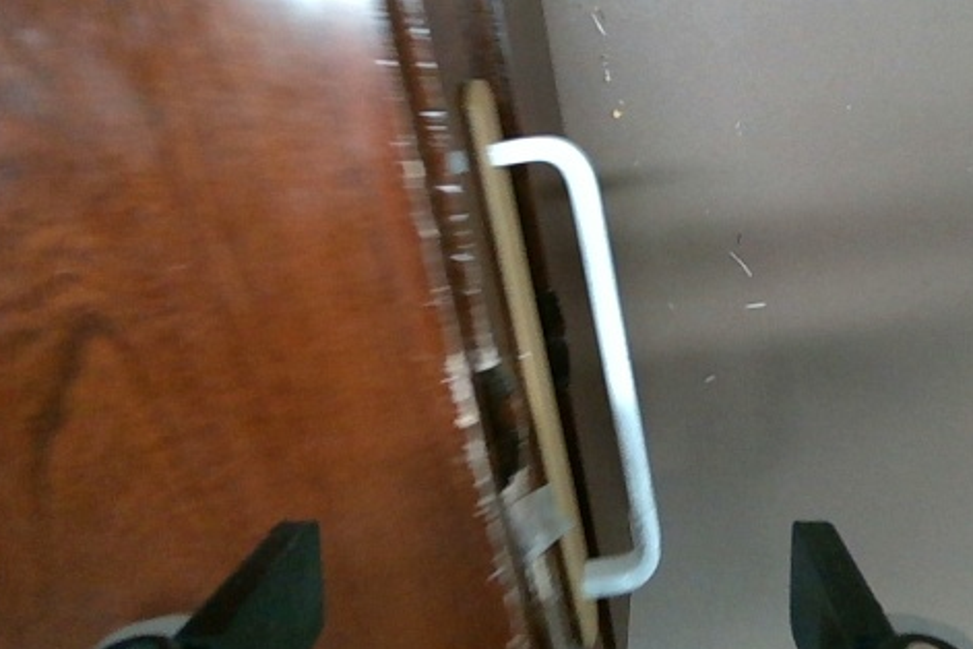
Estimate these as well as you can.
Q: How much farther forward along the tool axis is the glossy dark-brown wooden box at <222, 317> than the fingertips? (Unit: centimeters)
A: 6 centimeters
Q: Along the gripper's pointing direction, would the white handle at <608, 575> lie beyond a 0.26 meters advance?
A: nope
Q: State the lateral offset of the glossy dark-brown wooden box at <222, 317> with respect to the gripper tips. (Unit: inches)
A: 4 inches to the left
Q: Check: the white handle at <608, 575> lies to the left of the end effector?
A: nope
